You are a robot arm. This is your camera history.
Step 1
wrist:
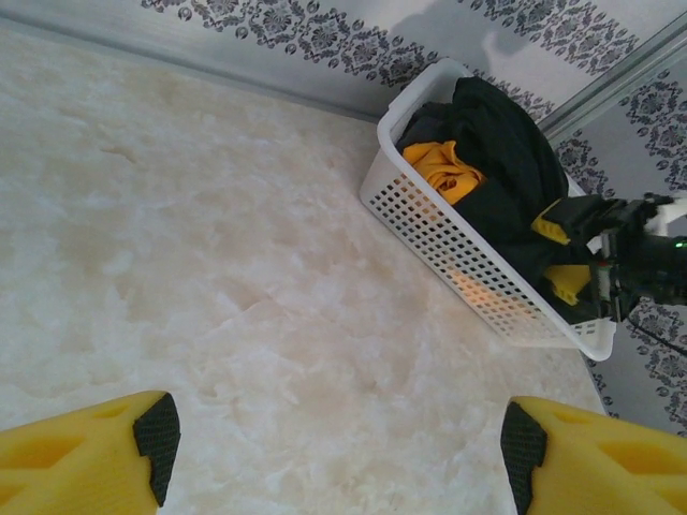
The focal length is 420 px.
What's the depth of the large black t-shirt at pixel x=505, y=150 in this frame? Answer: 439 millimetres from the camera.
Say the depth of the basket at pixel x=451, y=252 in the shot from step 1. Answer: 456 millimetres or so.
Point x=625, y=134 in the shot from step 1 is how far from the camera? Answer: Depth: 644 millimetres.
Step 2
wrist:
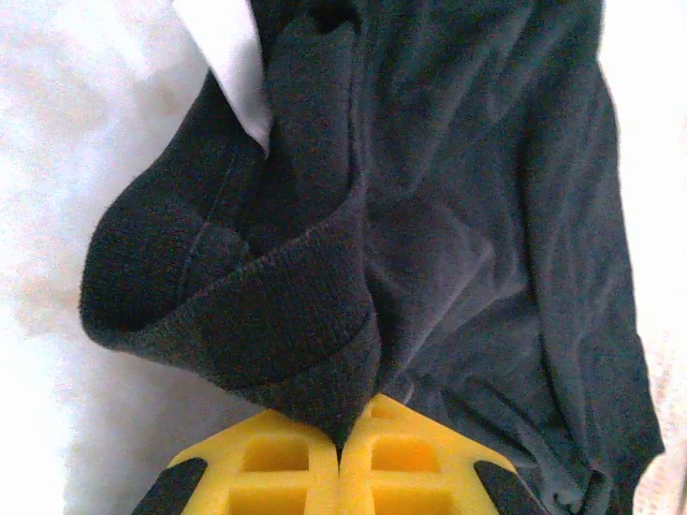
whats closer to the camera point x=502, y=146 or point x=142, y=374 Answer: The nearer one is point x=142, y=374.
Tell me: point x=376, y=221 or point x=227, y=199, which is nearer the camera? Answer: Point x=227, y=199, it seems.
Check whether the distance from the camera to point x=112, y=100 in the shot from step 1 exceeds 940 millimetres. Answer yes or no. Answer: no
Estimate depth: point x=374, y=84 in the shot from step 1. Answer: I'd estimate 564 millimetres.
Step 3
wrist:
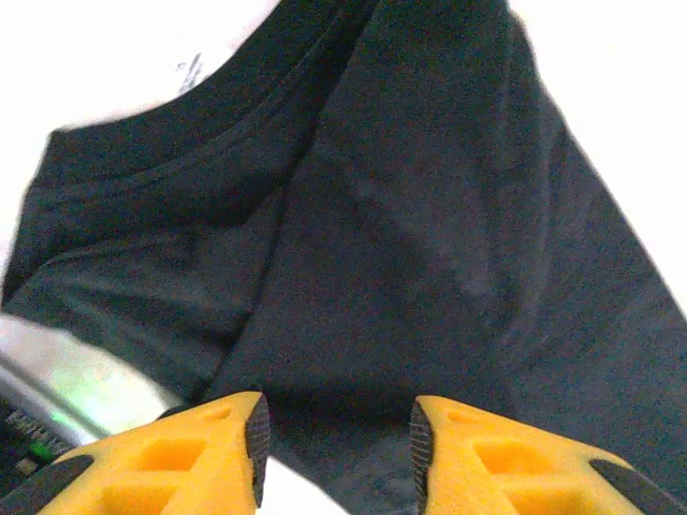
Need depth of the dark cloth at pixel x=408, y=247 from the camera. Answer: The depth is 190 millimetres.
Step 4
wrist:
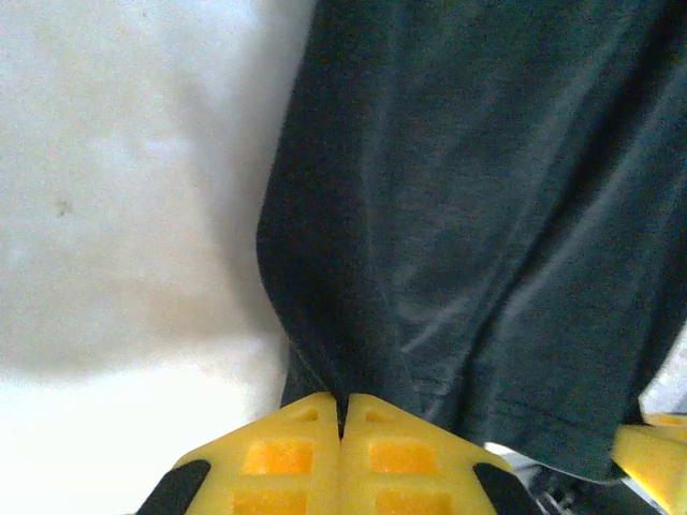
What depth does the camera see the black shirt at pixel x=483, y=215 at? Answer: It's roughly 124 millimetres from the lens.
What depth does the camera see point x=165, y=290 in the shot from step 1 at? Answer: 337 millimetres or so.
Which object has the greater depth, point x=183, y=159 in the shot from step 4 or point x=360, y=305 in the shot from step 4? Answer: Point x=360, y=305 in the shot from step 4 is the farther one.
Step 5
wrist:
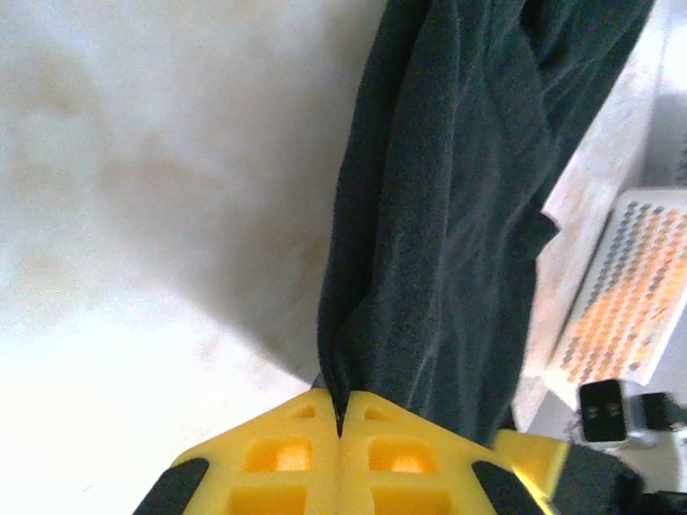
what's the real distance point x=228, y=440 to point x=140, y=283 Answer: The distance is about 62 millimetres.
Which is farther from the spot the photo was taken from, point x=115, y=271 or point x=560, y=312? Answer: That would be point x=560, y=312.
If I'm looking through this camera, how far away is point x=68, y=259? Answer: It's 99 millimetres away.
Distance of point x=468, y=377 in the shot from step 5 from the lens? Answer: About 279 millimetres from the camera.
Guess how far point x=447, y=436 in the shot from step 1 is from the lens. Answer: Estimated at 420 millimetres.
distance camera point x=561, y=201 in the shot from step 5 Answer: 368 millimetres.
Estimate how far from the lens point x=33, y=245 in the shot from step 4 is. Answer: I'd estimate 72 millimetres.
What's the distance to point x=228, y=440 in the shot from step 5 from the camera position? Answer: That's 70 millimetres.
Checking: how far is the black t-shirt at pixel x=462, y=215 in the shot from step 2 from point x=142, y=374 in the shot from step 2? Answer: Approximately 184 millimetres.
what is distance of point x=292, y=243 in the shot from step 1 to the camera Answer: The camera is 423 millimetres from point x=292, y=243 in the shot from step 1.
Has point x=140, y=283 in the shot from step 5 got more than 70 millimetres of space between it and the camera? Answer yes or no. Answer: yes
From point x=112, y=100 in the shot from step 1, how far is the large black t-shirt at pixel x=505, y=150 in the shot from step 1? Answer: approx 388 millimetres
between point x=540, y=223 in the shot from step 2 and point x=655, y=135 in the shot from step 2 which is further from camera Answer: Point x=655, y=135 in the shot from step 2 is farther.
